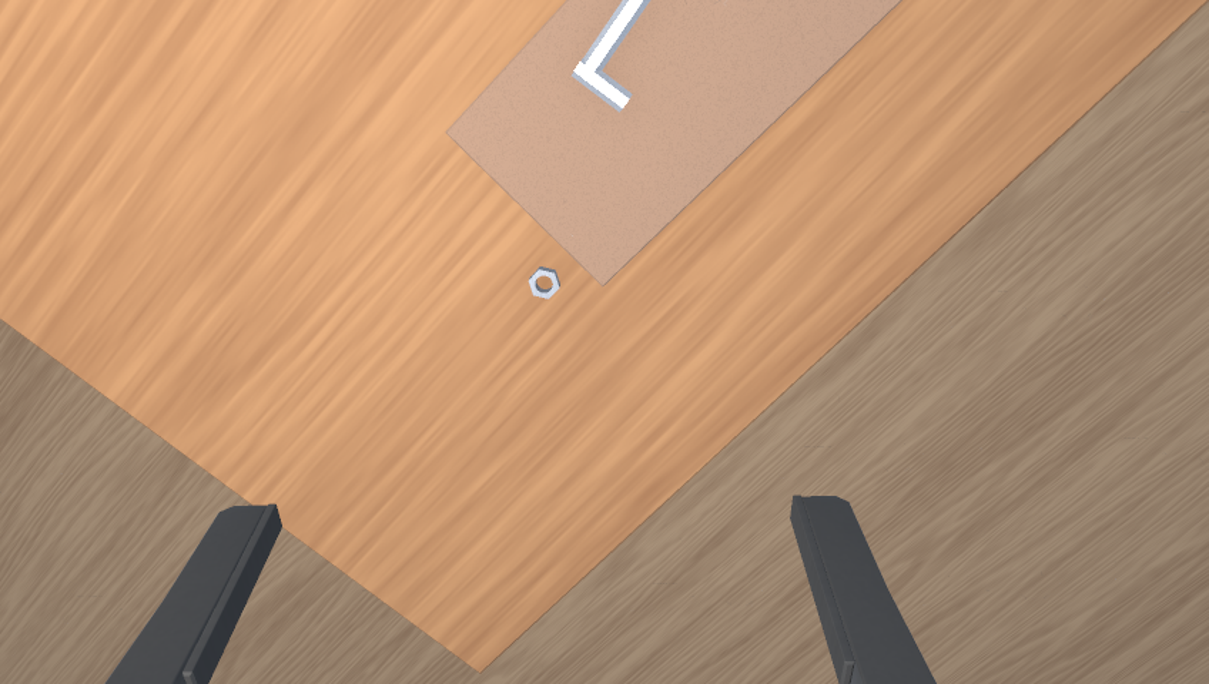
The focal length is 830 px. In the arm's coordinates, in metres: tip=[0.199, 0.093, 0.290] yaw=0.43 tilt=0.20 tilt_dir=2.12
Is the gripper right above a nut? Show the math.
Nut: at (538, 288)
Where the gripper would land: (594, 200)
Error right in the picture ~ -0.037 m
Error up in the picture ~ -0.066 m
Picture right, in the arm's axes = (cos(yaw), sin(yaw)) = (cos(0.43), sin(0.43)) = (0.909, 0.417)
Picture up, in the arm's axes = (-sin(yaw), cos(yaw)) = (-0.417, 0.909)
Move = error right * picture right + error up * picture up = -0.037 * (0.909, 0.417) + (-0.066) * (-0.417, 0.909) = (-0.006, -0.075) m
Goal = tip + move = (0.199, 0.093) + (-0.006, -0.075) = (0.193, 0.018) m
Distance to move = sqrt((-0.006)**2 + (-0.075)**2) = 0.075 m
Lined up (within 0.02 m)? 0.075 >= 0.02, so no
